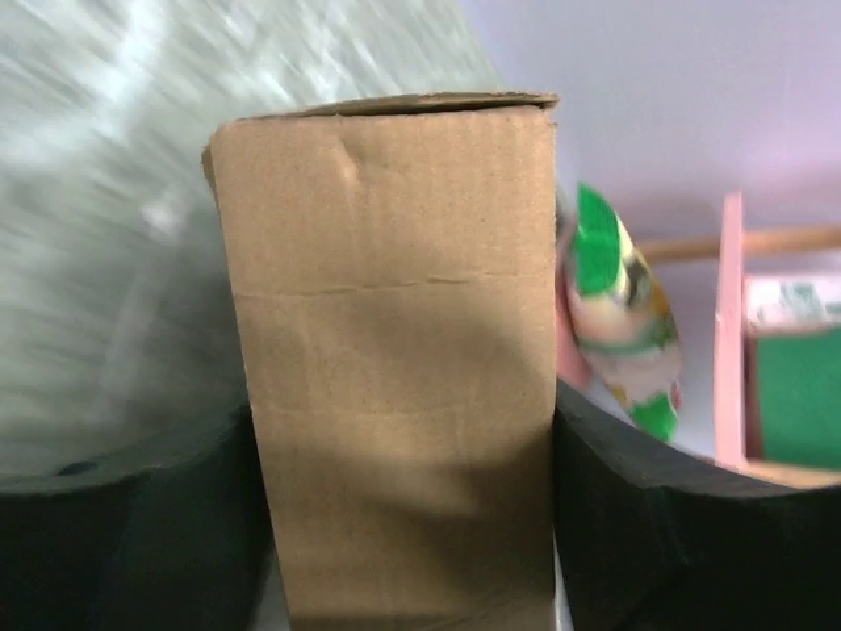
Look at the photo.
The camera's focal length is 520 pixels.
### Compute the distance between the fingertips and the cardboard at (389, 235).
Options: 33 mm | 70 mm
70 mm

